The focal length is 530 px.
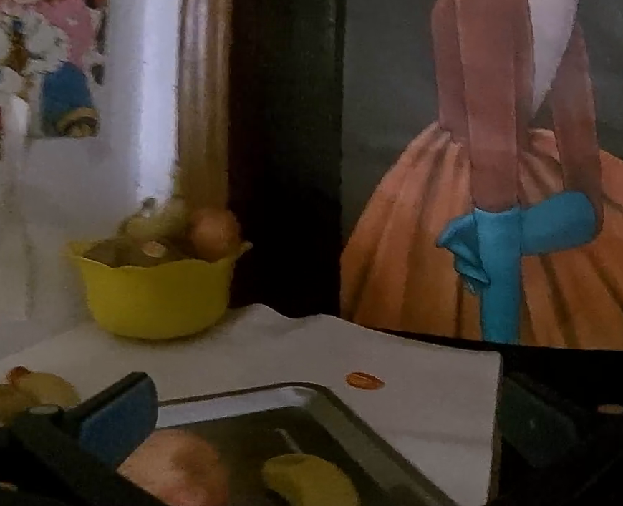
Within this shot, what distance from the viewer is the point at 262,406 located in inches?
17.22

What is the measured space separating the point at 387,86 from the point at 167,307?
19.70 inches

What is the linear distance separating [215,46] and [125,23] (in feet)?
0.462

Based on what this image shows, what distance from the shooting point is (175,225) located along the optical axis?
0.565 m

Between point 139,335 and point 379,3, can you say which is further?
point 379,3

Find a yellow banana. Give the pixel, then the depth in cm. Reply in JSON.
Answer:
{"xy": [314, 483], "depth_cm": 28.9}

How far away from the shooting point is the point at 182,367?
52.4 centimetres

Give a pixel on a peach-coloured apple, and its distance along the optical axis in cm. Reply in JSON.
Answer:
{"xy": [178, 472], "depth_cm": 25.0}

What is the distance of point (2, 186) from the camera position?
0.507 metres

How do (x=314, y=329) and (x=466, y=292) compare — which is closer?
(x=314, y=329)

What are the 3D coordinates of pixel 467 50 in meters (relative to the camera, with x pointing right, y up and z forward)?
(0.242, 0.316, 0.764)

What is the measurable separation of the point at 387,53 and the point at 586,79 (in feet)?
1.052

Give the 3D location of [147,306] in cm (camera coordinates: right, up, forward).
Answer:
(-17.5, -5.7, 54.7)

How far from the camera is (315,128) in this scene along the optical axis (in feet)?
2.857

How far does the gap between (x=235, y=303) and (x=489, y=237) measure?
403mm

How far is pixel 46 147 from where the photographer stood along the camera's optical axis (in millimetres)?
565

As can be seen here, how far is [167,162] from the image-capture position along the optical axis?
72.6 cm

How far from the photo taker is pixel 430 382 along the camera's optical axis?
1.648 feet

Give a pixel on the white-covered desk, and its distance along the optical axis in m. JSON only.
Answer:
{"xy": [414, 347], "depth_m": 0.588}

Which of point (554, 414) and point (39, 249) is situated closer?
point (554, 414)

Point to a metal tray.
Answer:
(357, 415)
